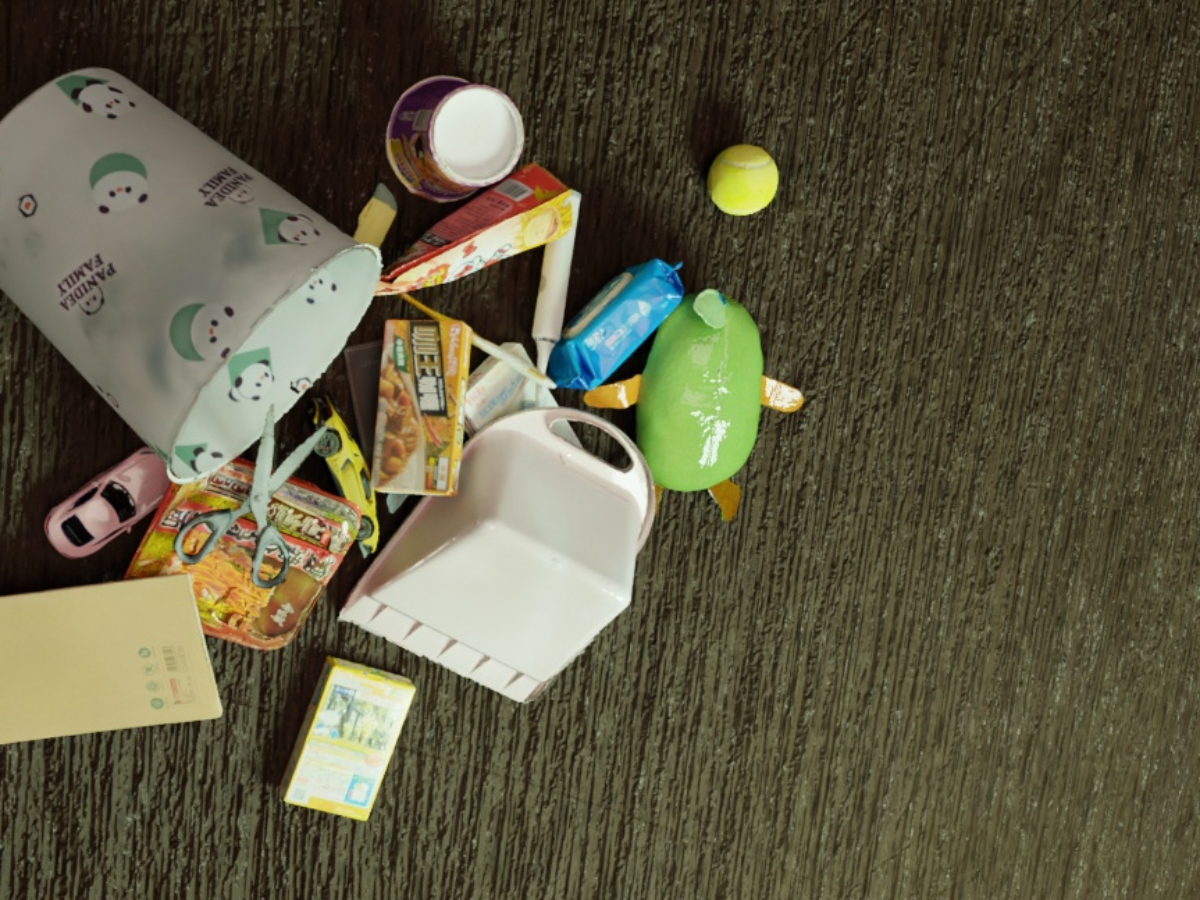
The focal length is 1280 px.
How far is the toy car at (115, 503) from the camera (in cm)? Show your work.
Edges: (51, 544), (166, 467)
Actual size ≈ 12.0 cm
Size in pixels = √((166 − 51)² + (544 − 467)²) = 138 px
Depth = focal length × actual size ÷ size in pixels = 1280 × 12.0 ÷ 138 = 111.3 cm
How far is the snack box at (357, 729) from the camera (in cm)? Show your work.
Edges: (373, 668), (321, 811)
Actual size ≈ 14.5 cm
Size in pixels = √((373 − 321)² + (811 − 668)²) = 152 px
Depth = focal length × actual size ÷ size in pixels = 1280 × 14.5 ÷ 152 = 122.1 cm
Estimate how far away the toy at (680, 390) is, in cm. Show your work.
Edges: (601, 385), (730, 521)
Actual size ≈ 17.8 cm
Size in pixels = √((730 − 601)² + (521 − 385)²) = 187 px
Depth = focal length × actual size ÷ size in pixels = 1280 × 17.8 ÷ 187 = 121.8 cm
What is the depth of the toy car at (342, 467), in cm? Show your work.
Edges: (313, 400), (379, 538)
Actual size ≈ 13.8 cm
Size in pixels = √((379 − 313)² + (538 − 400)²) = 153 px
Depth = focal length × actual size ÷ size in pixels = 1280 × 13.8 ÷ 153 = 115.5 cm
